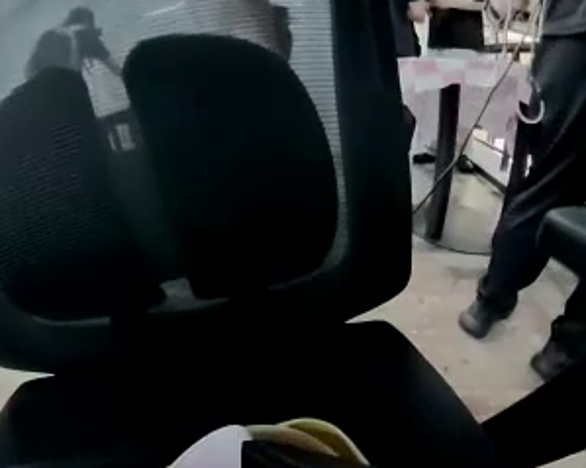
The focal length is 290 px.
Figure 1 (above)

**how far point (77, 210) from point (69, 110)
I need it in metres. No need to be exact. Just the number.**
0.08

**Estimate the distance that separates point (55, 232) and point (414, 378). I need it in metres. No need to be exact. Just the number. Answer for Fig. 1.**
0.35

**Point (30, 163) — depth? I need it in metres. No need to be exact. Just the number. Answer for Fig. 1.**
0.18

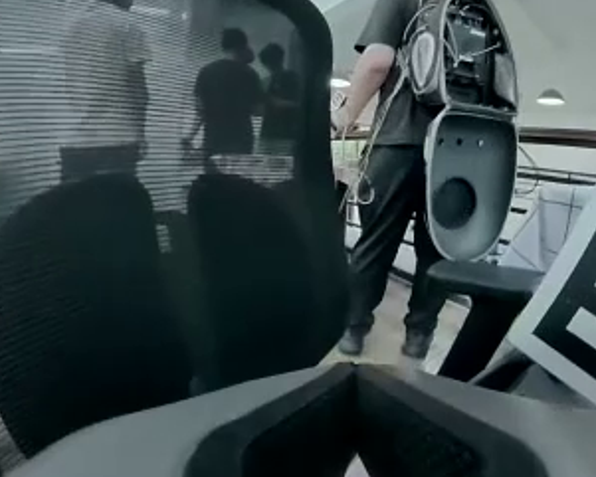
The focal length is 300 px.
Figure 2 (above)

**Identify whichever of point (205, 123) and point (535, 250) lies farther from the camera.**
point (535, 250)

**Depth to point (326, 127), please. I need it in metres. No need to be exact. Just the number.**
0.40

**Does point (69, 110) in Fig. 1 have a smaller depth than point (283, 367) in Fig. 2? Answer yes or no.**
yes

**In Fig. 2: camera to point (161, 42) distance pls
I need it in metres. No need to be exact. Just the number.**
0.24

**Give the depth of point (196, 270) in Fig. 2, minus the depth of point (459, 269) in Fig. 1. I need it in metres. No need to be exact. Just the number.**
-0.97

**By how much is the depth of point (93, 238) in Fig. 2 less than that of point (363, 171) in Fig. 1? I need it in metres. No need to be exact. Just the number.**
0.07

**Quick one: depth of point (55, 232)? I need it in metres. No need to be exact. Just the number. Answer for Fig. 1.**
0.20

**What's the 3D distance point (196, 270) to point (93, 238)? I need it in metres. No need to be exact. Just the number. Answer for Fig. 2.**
0.09

